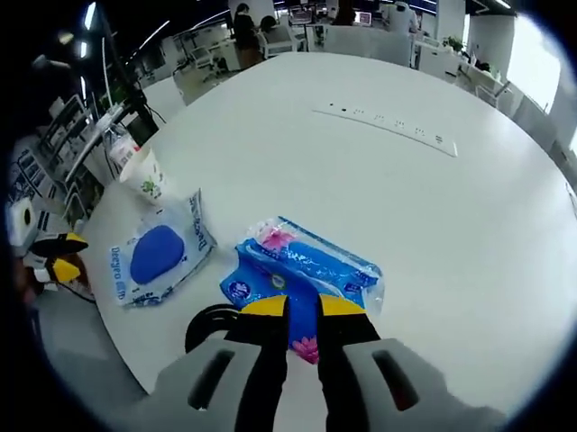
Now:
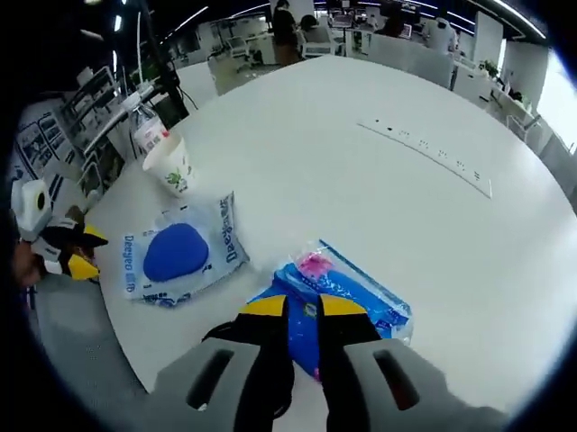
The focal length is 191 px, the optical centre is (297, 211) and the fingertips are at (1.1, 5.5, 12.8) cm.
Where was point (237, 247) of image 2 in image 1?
[205, 235]
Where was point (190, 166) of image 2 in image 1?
[161, 174]
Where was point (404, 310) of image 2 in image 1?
[373, 271]
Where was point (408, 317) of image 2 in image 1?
[378, 277]
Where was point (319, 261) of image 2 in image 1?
[280, 235]
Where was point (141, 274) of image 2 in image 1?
[129, 280]
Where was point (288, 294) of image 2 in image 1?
[254, 268]
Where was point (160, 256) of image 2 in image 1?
[144, 259]
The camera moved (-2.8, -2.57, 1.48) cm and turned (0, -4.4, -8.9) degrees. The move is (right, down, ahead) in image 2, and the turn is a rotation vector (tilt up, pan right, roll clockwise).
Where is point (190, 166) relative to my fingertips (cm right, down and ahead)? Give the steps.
In image 1: (161, 174)
Lens distortion: too large to triangulate
Estimated depth: about 24.7 cm
Right of the camera: about -16.0 cm
Down from the camera: about -6.6 cm
Offset = (right, down, depth) - fingertips = (-16.0, -6.6, 24.7) - (1.1, 5.5, 12.8) = (-17.1, -12.1, 11.9) cm
Is that point where the fingertips would close? no
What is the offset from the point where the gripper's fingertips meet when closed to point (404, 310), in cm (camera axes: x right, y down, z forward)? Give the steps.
In image 1: (373, 271)
Lens distortion: too large to triangulate
Estimated depth: about 14.0 cm
Right of the camera: about 10.0 cm
Down from the camera: about 9.4 cm
Offset = (right, down, depth) - fingertips = (10.0, 9.4, 14.0) - (1.1, 5.5, 12.8) = (8.9, 3.9, 1.2) cm
Is that point where the fingertips would close? no
